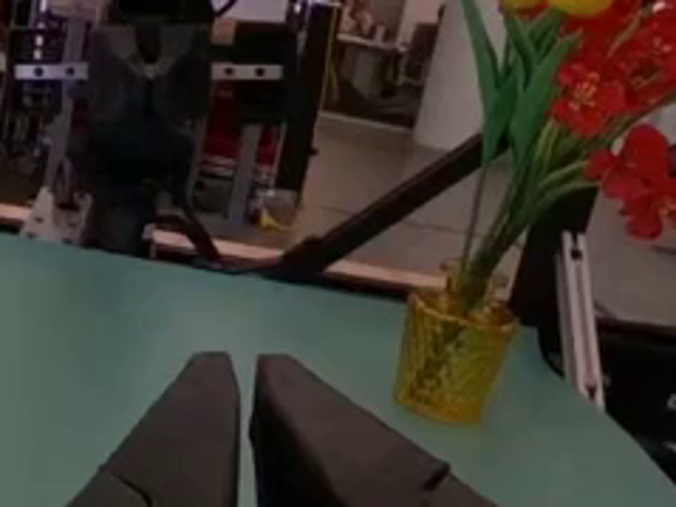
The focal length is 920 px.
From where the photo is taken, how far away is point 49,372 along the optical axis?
0.556m

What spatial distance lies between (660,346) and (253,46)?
50.7 centimetres

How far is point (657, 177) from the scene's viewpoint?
0.473 m

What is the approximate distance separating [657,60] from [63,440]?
1.218ft

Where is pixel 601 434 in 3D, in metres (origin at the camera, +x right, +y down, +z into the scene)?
(0.179, 0.127, 0.685)

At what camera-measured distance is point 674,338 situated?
0.923 m

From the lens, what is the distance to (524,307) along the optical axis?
0.851m

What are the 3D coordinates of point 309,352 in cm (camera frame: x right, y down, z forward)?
(-2.4, 7.4, 69.1)

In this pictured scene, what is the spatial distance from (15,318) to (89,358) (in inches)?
2.95

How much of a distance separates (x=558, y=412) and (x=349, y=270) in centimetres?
24.3

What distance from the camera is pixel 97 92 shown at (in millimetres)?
557

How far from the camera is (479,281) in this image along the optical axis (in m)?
0.654

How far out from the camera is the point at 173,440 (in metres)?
0.080

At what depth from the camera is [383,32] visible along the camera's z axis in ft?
16.476

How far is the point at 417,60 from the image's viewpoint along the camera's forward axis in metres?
5.009

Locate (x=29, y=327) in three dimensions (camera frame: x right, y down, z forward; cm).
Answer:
(-21.5, 5.2, 61.5)

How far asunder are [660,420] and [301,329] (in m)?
0.367

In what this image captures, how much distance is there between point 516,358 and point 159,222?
0.327 metres
